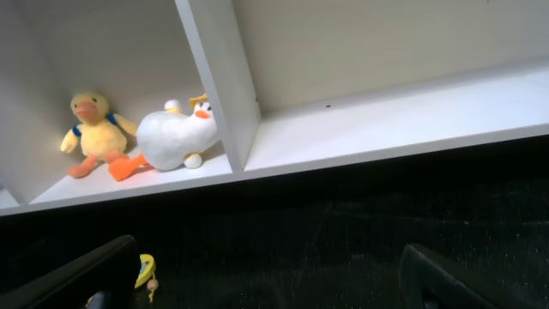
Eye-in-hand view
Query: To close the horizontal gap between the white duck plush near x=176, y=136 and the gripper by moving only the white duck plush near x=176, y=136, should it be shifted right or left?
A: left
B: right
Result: B
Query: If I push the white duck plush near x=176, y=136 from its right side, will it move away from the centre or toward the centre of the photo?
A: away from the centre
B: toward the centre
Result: A
